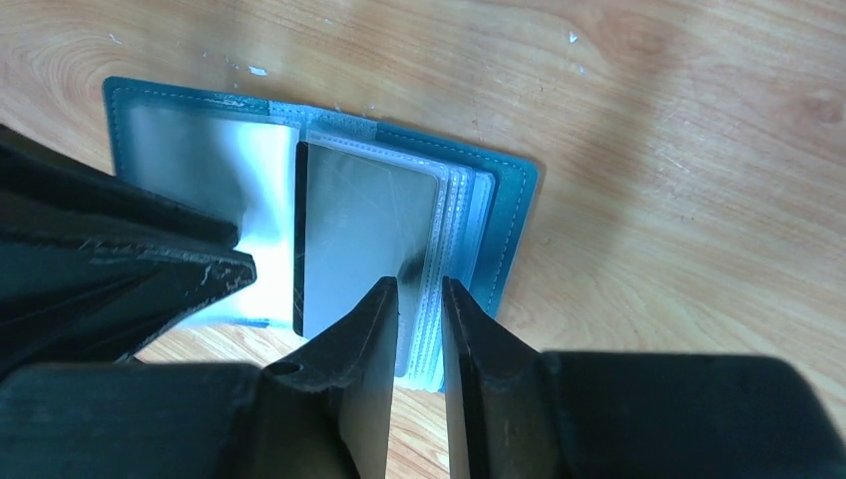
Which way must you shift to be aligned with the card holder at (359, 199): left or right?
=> left
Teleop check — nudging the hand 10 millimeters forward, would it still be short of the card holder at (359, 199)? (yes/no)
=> yes
